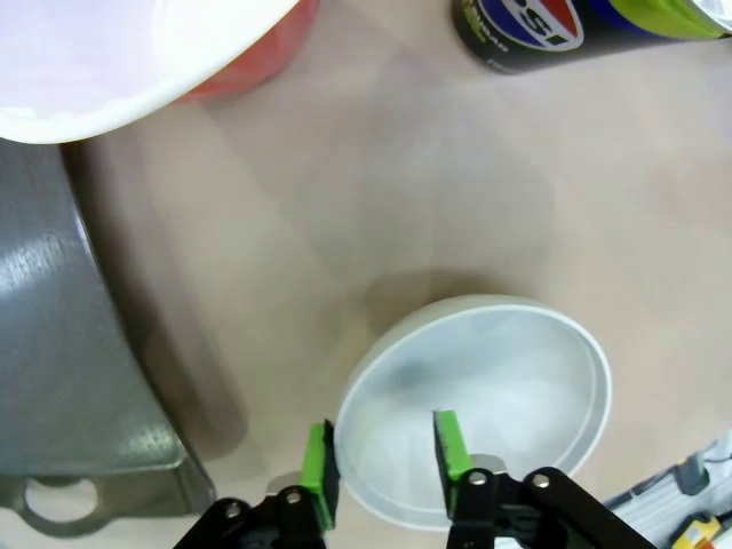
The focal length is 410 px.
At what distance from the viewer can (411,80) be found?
0.487 feet

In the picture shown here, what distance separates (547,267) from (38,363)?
0.891 feet

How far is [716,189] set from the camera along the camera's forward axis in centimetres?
16.8

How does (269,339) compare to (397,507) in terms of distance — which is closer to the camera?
(397,507)

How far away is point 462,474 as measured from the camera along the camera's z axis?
0.323ft

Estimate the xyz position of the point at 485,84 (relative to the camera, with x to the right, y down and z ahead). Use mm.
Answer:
(48, -79, 150)

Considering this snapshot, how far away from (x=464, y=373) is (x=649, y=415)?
0.161 m

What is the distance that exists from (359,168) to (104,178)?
0.112 m

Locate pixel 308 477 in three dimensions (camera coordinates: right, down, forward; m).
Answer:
(-0.016, 0.056, 0.108)

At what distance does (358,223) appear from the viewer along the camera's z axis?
0.549ft

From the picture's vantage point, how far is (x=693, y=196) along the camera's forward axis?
0.168 metres

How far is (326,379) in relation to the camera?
19.1 centimetres

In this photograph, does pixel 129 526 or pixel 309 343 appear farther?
pixel 129 526

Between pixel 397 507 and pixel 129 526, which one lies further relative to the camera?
pixel 129 526

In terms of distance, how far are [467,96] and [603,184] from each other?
7.6 cm

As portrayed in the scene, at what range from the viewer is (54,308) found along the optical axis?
0.548ft

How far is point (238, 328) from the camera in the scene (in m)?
0.180
